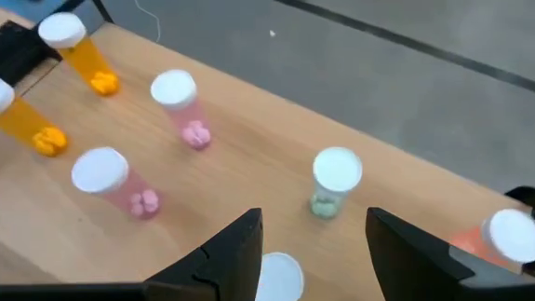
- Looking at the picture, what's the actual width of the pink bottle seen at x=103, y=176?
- About 2.4 centimeters.
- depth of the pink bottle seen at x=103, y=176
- About 15.6 centimeters.
